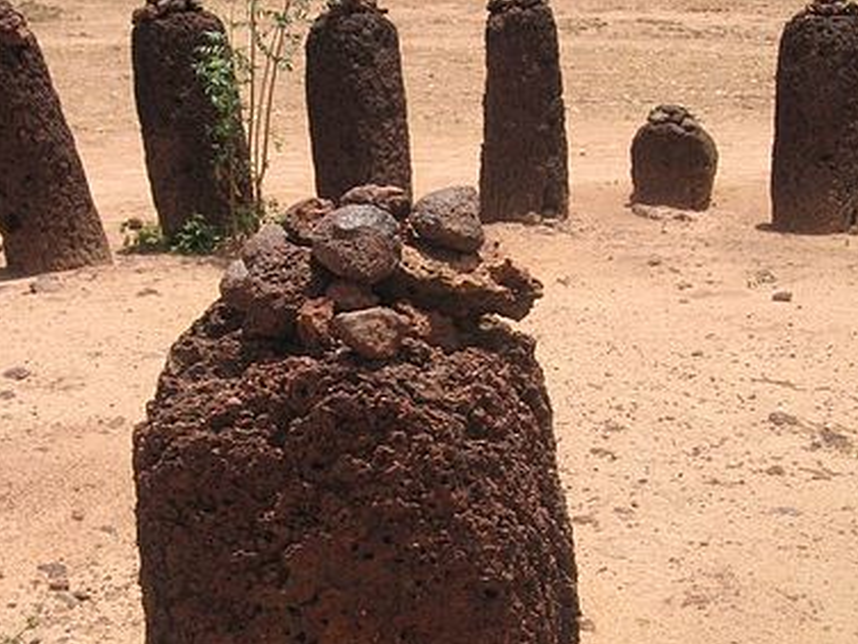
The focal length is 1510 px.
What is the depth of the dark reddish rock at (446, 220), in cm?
234.4
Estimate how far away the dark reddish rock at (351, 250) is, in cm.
225.4
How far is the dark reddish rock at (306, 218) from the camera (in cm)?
239.6
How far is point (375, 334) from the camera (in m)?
2.193
